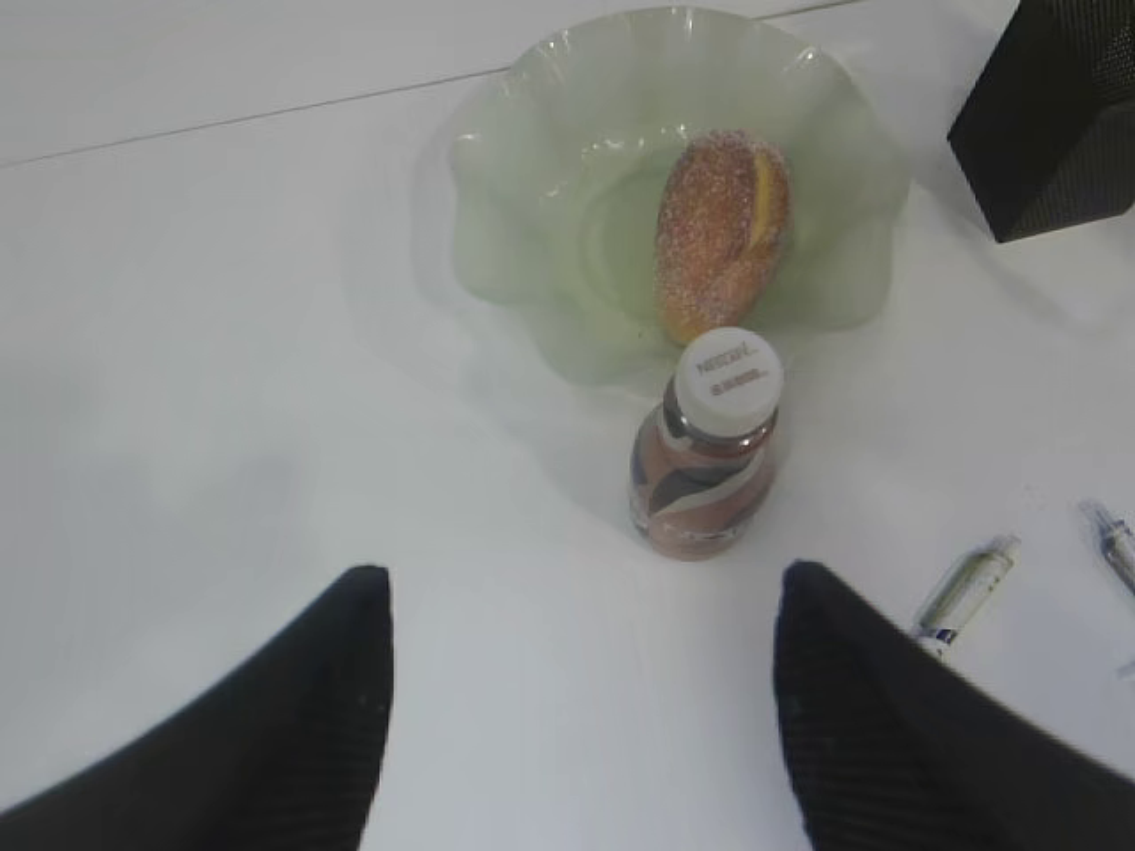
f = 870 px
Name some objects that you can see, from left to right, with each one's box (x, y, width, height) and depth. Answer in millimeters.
- green glass bowl: [450, 7, 460, 378]; 470 mm
- bread roll: [656, 131, 135, 213]; 399 mm
- black box: [949, 0, 186, 241]; 402 mm

